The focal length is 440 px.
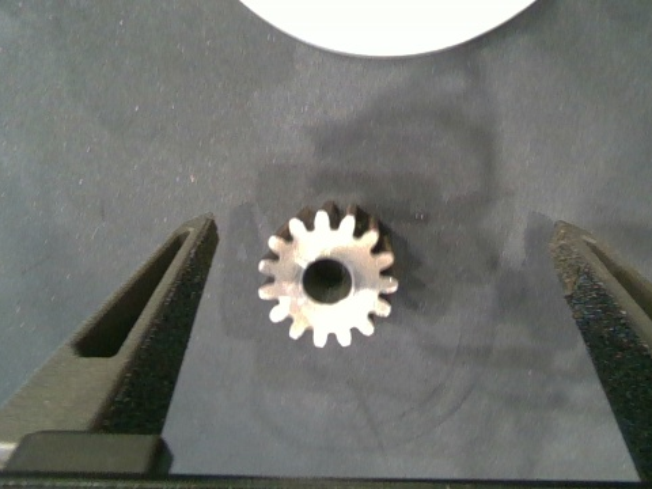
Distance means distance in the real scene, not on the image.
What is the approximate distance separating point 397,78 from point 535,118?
0.153 ft

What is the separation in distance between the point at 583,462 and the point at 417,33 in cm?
16.8

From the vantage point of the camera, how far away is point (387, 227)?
0.150 m

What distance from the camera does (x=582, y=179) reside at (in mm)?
141

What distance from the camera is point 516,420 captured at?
6.44 inches

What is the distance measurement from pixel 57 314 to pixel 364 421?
0.404 feet

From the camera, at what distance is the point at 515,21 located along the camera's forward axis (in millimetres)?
133

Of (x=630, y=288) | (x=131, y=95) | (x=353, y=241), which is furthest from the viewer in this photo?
(x=131, y=95)

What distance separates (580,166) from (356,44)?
0.083 metres

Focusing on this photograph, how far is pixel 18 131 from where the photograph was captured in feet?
0.507

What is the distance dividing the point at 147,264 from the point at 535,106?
12.3 cm

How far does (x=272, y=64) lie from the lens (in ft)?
0.466

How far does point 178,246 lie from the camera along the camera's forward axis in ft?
0.360

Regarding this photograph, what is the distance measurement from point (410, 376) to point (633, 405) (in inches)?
3.41

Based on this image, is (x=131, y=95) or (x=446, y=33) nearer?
(x=446, y=33)

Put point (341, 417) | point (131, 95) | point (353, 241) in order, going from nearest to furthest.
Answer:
point (353, 241)
point (131, 95)
point (341, 417)

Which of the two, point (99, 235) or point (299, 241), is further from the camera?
point (99, 235)

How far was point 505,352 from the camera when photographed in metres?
0.158

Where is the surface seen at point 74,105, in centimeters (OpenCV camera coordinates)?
(-8.4, -4.7, 15.1)

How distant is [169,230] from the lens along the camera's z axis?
0.158 meters

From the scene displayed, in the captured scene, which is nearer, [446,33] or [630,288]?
[630,288]

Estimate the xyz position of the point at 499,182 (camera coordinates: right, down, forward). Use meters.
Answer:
(0.058, -0.021, 0.144)

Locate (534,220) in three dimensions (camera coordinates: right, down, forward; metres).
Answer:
(0.071, -0.008, 0.146)
